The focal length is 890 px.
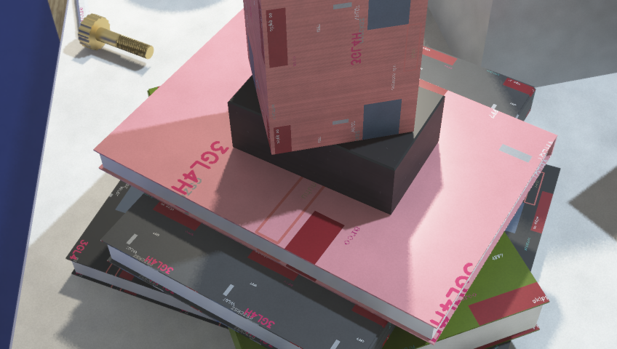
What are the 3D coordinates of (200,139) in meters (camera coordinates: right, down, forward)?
(-0.056, -0.018, 0.463)

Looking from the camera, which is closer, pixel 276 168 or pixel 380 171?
pixel 380 171

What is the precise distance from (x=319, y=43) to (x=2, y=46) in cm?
90.5

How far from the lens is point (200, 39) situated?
631mm

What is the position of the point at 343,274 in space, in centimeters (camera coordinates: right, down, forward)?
(1.6, 4.6, 40.8)

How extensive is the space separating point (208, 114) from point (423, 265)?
145 millimetres

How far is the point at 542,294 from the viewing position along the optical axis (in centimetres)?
43.9

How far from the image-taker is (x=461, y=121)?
469mm

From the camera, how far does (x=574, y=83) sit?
59.6 cm

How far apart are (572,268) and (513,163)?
9.0cm

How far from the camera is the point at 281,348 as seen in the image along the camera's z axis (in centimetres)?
41.8

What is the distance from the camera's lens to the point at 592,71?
0.596 metres

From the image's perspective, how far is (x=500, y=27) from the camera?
545 mm

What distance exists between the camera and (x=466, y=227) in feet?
1.391

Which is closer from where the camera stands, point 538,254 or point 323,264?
point 323,264

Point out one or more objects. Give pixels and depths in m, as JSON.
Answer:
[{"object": "bolt", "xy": [102, 35], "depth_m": 0.612}]

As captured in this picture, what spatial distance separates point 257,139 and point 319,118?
55 millimetres

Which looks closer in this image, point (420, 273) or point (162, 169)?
point (420, 273)
